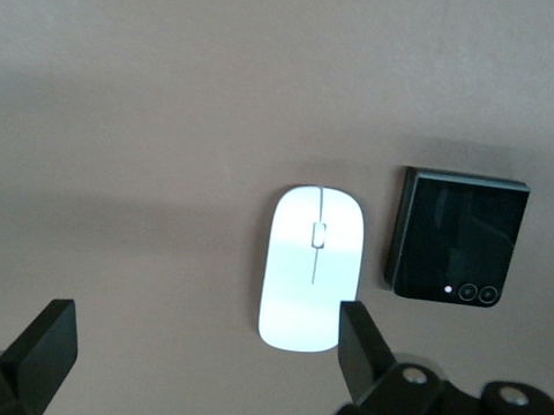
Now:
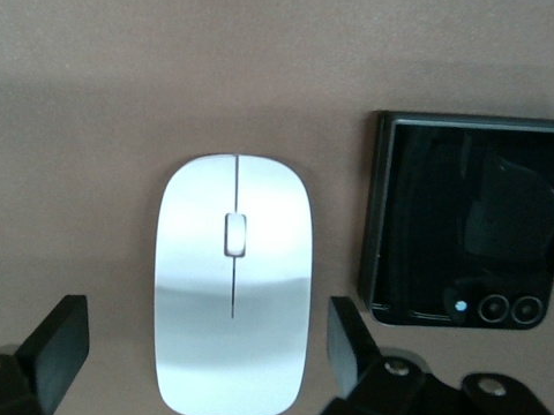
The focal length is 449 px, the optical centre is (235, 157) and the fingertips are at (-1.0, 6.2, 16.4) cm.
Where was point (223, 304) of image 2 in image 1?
[308, 275]
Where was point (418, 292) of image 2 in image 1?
[422, 279]
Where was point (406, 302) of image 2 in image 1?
[414, 284]
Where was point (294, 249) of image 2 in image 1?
[352, 247]
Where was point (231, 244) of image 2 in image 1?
[315, 240]
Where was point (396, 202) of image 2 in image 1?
[414, 224]
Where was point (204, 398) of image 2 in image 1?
[289, 336]
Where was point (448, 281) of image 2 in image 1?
[441, 273]
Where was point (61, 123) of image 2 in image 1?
[212, 158]
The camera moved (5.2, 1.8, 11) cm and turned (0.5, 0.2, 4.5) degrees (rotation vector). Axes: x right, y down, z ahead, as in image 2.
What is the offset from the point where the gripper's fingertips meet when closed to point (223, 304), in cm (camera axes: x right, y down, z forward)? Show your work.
Match in image 1: (308, 275)
Lens distortion: small
Corrected for the turn = (308, 275) rotated by (-0.5, -0.2, -4.5) degrees = (316, 273)
Disparity in x = 316 − 223 = 93 px
Pixels from centre = 316 − 235 = 81 px
Depth = (focal length × move right − pixels from centre × move ahead) / disparity = (449 × 5.2 − 81 × 11) / 93 = (2334.8 − 891) / 93 = 1443.8 / 93 = 15.5 cm
Right of the camera = (x − centre x) × depth / focal length = (223 − 235) × 15.5 / 449 = -0.4 cm
Down from the camera = (y − centre y) × depth / focal length = (304 − 157) × 15.5 / 449 = 5.1 cm
From the fingertips = (right, down, depth) − fingertips = (-0.4, 5.1, 15.5) − (-1.0, 6.2, 16.4) = (0.6, -1.1, -0.9) cm
Is that point where the fingertips would close? maybe
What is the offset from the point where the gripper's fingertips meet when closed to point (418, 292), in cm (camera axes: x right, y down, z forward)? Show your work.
Match in image 1: (422, 279)
Lens distortion: small
Corrected for the turn = (422, 279) rotated by (-0.5, -0.2, -4.5) degrees = (430, 268)
Disparity in y = 268 − 292 = -24 px
Pixels from centre = 268 − 157 = 111 px
Depth = (focal length × move down − pixels from centre × move ahead) / disparity = (449 × 1.8 − 111 × 11) / (-24) = (808.2 − 1221) / (-24) = -412.8 / (-24) = 17.2 cm
Right of the camera = (x − centre x) × depth / focal length = (418 − 235) × 17.2 / 449 = 7.0 cm
Down from the camera = (y − centre y) × depth / focal length = (292 − 157) × 17.2 / 449 = 5.2 cm
From the fingertips = (right, down, depth) − fingertips = (7.0, 5.2, 17.2) − (-1.0, 6.2, 16.4) = (8.0, -1.0, 0.8) cm
Is that point where the fingertips would close? no
